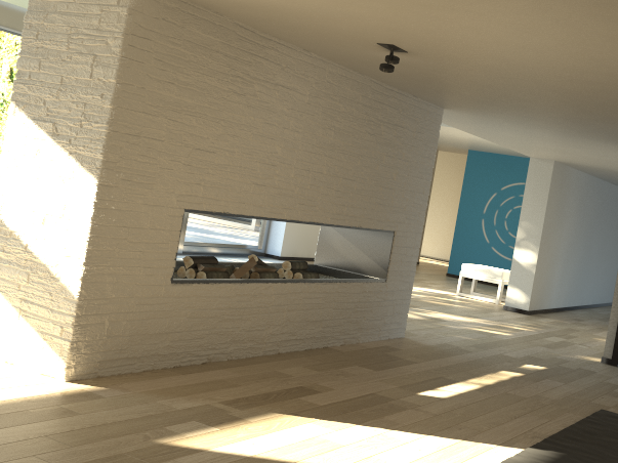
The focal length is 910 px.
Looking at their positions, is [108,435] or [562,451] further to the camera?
[562,451]

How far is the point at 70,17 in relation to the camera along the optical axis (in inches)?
180

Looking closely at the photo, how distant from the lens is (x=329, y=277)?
737 centimetres

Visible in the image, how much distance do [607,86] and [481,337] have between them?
12.8 ft

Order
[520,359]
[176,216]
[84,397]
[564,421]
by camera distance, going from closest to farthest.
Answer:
[84,397]
[176,216]
[564,421]
[520,359]

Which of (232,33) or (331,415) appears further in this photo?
(232,33)

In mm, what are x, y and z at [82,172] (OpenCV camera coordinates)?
(-1083, -285, 4475)

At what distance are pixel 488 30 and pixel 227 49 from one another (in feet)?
5.28

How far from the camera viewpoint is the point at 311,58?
5.74m

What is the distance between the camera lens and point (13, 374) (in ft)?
14.7

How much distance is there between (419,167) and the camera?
7.34m

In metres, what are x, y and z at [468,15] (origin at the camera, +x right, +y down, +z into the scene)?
(0.68, -0.92, 3.82)

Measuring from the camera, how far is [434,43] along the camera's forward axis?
4622 mm

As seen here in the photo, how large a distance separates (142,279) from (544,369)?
146 inches

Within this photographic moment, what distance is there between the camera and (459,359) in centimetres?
698

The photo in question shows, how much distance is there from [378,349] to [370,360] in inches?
19.1

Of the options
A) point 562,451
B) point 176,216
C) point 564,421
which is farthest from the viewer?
point 564,421

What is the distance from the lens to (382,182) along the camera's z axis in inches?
270

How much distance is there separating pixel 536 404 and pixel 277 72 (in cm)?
263

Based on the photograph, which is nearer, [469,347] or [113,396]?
[113,396]

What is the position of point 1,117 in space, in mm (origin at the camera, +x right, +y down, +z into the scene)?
(-2909, -1091, 8895)

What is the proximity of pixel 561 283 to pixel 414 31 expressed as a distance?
848 centimetres

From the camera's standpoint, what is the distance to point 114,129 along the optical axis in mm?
4443
